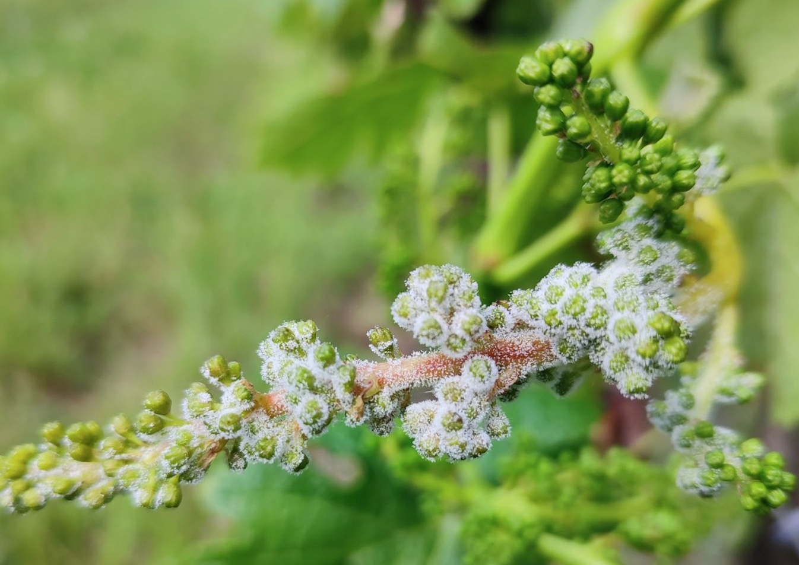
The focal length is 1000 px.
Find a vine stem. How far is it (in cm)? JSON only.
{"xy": [437, 367], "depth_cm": 8.7}
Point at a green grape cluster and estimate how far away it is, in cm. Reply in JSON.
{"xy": [608, 136], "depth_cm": 8.9}
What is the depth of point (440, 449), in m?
0.09
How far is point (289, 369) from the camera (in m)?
0.09
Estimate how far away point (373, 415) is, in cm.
8.7
